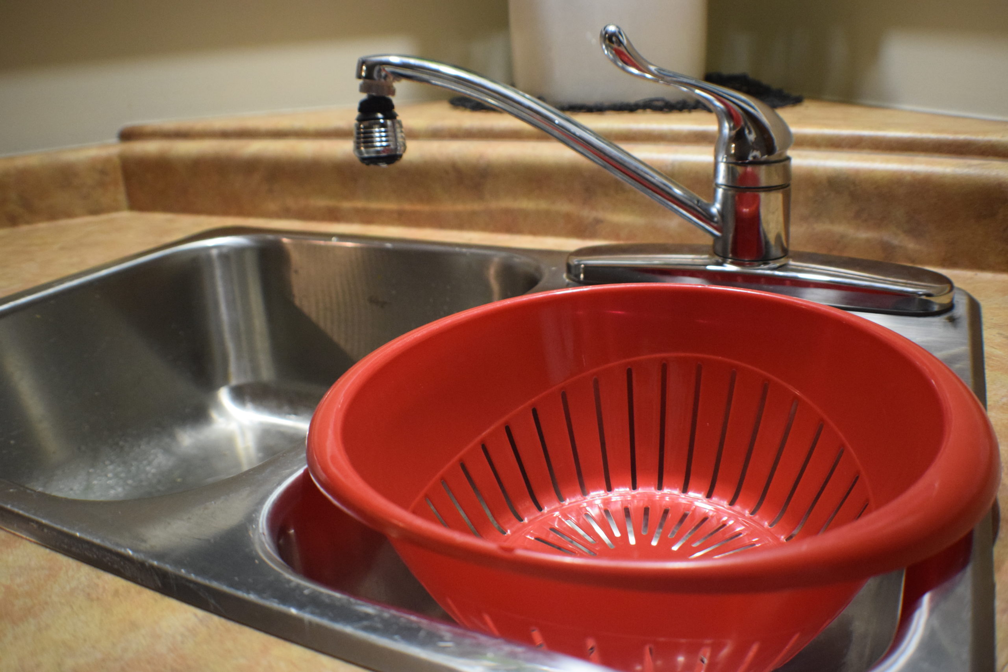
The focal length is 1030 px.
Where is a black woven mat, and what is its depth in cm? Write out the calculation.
Pixel: (666, 103)
Edge pixels: (454, 106), (803, 97)
Size in pixels = √((803 − 454)² + (106 − 97)²) = 349 px
Physical size ≈ 28.5 cm
Distance = focal length × physical size / size in pixels = 1030 × 28.5 / 349 = 84.1 cm
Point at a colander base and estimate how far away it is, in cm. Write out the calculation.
Pixel: (643, 528)
Edge pixels: (514, 528), (782, 536)
Size in pixels = √((782 − 514)² + (536 − 528)²) = 268 px
Physical size ≈ 12.9 cm
Distance = focal length × physical size / size in pixels = 1030 × 12.9 / 268 = 49.6 cm
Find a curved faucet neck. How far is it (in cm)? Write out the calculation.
Pixel: (735, 182)
Edge pixels: (363, 58), (786, 215)
Size in pixels = √((786 − 363)² + (215 − 58)²) = 451 px
Physical size ≈ 24.2 cm
Distance = focal length × physical size / size in pixels = 1030 × 24.2 / 451 = 55.3 cm
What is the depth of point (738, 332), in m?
0.500
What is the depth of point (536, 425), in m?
0.515
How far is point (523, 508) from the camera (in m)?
0.510
